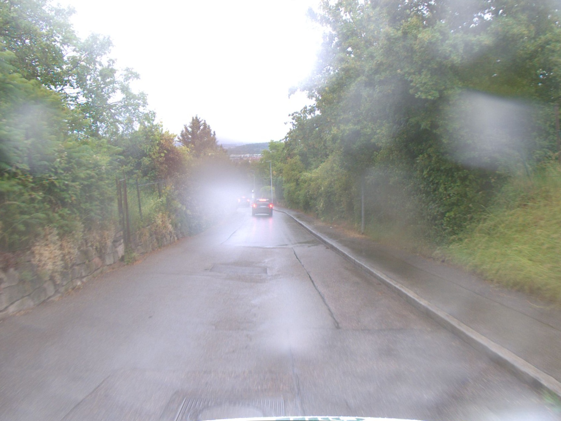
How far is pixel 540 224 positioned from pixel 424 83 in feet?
11.1

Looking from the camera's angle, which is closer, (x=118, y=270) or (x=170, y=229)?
(x=118, y=270)

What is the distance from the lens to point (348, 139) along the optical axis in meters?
20.7

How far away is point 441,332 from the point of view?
21.6 feet

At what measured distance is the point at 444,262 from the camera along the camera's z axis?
1172cm

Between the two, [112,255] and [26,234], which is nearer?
[26,234]

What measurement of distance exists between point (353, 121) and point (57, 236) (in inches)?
504

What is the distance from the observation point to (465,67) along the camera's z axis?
12.6 metres

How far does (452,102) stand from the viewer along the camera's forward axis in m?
11.3

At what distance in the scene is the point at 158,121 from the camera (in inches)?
843

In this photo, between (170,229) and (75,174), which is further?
(170,229)

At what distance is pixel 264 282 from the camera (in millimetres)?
10271

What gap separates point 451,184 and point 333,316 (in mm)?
6498

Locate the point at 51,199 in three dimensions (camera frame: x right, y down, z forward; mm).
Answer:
(-3799, -181, 9474)

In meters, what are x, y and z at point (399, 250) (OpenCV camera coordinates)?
(3.09, 0.99, 14.62)

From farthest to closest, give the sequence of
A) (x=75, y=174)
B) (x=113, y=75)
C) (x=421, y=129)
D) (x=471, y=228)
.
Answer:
(x=113, y=75), (x=421, y=129), (x=471, y=228), (x=75, y=174)

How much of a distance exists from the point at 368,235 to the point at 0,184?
1437cm

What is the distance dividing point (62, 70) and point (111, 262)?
9119 millimetres

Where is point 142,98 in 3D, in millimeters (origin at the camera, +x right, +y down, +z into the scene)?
(-5312, -4091, 21812)

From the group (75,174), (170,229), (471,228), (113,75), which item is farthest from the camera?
(113,75)

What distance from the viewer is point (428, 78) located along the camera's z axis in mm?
10640

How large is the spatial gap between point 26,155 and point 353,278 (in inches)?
244

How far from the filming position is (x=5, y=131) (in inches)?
271
